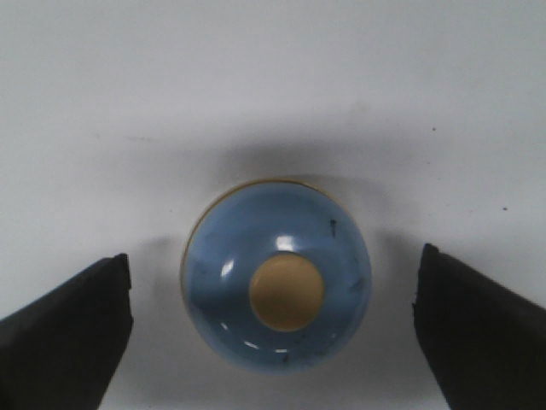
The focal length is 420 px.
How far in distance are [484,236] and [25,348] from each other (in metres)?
0.150

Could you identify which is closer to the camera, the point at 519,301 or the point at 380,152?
the point at 519,301

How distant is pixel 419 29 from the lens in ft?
0.535

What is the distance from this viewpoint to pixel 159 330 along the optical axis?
0.150m

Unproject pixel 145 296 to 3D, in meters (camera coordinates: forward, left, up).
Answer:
(0.150, 0.046, -0.040)

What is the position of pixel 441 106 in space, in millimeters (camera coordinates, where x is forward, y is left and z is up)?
(162, -64, 31)

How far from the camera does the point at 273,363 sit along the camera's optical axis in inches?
4.67

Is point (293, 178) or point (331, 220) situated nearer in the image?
point (331, 220)

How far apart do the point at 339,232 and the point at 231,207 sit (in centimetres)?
3.3

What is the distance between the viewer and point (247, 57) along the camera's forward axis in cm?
15.8

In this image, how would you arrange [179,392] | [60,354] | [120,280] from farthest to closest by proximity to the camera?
[179,392], [120,280], [60,354]

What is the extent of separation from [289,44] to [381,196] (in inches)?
2.65

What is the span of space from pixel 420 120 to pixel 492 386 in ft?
0.334

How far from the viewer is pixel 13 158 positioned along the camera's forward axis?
0.150 metres

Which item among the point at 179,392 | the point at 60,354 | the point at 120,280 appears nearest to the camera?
the point at 60,354

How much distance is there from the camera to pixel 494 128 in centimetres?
16.2

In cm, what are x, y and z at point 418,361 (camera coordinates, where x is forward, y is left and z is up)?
(15.5, -5.3, -6.4)

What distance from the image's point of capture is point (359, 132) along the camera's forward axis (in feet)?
0.521

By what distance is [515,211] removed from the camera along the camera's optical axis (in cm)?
16.1

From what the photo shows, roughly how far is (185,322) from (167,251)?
26 mm

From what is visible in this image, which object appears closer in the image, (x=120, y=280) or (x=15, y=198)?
(x=120, y=280)

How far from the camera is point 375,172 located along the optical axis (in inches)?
6.23

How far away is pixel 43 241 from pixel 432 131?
0.148 metres
